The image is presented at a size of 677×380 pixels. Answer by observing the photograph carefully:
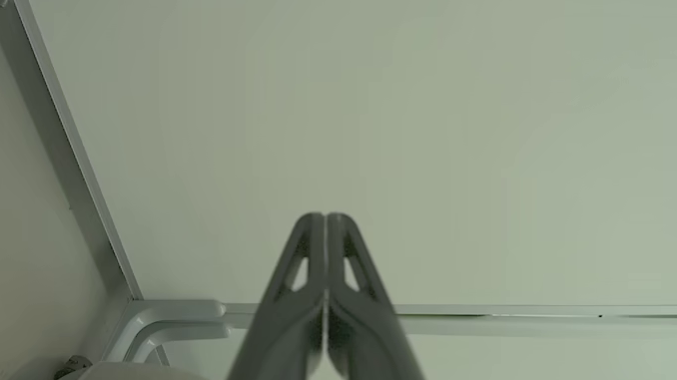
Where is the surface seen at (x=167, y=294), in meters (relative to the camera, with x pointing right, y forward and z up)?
(-0.314, 0.856, -0.191)

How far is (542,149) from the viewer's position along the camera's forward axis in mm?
702

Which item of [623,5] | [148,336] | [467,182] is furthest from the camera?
[148,336]

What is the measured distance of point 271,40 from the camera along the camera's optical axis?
25.51 inches

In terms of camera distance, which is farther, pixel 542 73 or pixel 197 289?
pixel 197 289

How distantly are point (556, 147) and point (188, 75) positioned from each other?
0.521 meters

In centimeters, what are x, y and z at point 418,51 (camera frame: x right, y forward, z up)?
(10.4, 65.4, 18.0)

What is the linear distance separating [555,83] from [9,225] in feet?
2.606

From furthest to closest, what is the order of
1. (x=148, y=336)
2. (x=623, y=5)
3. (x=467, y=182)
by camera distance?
(x=148, y=336) → (x=467, y=182) → (x=623, y=5)

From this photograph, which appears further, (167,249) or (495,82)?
(167,249)

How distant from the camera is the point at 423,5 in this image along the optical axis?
0.627 metres

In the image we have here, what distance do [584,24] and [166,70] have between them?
0.538 meters

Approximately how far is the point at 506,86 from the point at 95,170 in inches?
24.05

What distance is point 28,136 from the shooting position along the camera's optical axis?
2.440ft

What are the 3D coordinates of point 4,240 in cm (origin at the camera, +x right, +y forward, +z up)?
(-48.6, 66.4, -7.2)

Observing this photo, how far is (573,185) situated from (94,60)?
70.0cm

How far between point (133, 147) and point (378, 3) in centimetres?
40.3

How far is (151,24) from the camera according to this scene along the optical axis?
2.079 feet

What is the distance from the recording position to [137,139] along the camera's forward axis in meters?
0.707

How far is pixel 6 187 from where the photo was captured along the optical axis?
0.682 metres

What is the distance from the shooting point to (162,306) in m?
0.865

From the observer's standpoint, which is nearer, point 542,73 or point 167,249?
point 542,73

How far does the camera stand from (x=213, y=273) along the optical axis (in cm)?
83.2
